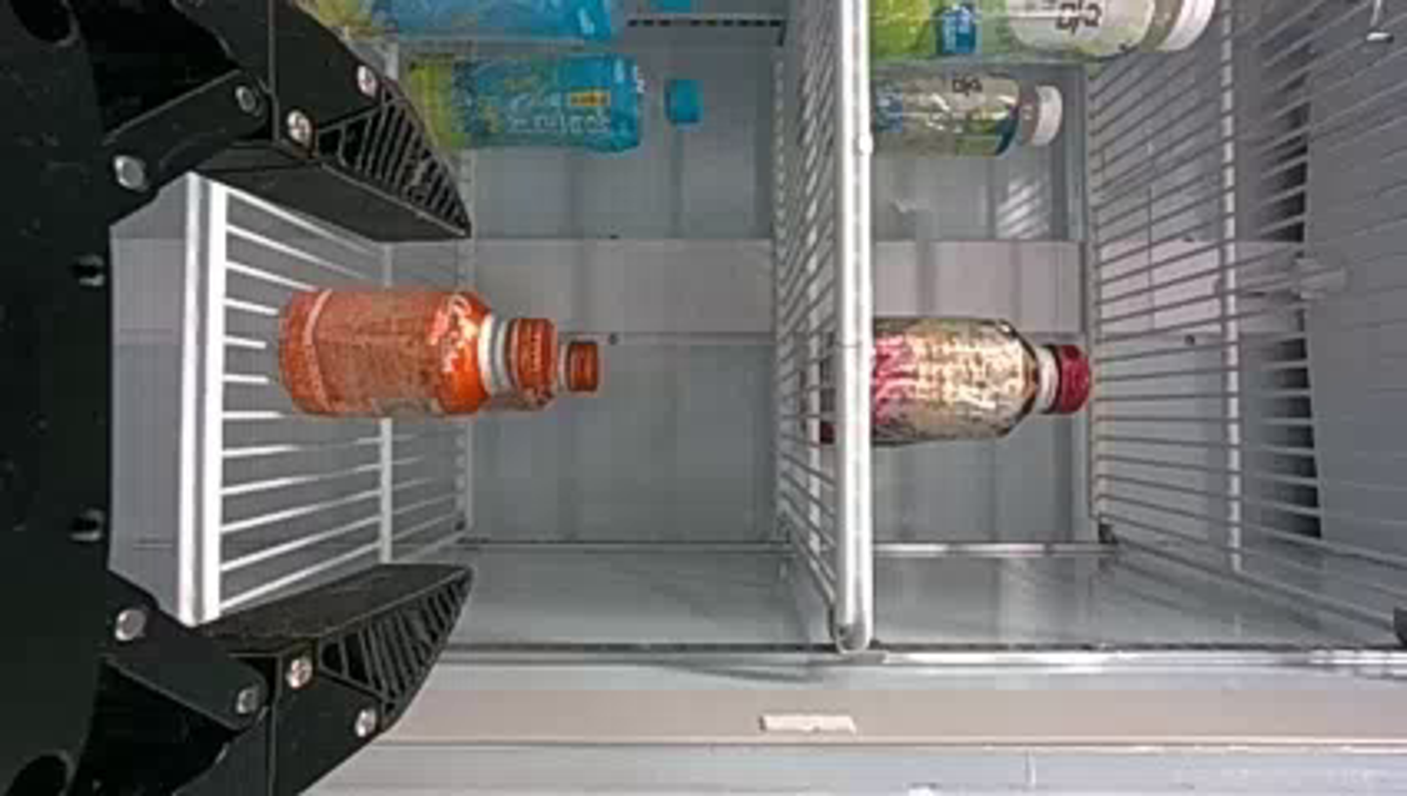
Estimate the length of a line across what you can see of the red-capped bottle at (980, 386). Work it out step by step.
Physical span ~ 6.0 cm
Opposite edges: (980, 320), (980, 436)
Span in the image = 436 - 320 = 116 px
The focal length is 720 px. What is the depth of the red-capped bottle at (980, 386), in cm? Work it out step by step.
Depth = focal length * physical span / span in the image = 720 * 6.0 / 116 = 37.2 cm
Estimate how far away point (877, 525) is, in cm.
66.2
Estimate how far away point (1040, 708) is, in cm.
29.1
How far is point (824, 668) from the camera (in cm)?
33.7
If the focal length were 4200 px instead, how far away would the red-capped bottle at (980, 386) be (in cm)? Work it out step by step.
Depth = focal length * physical span / span in the image = 4200 * 6.0 / 116 = 217.2 cm
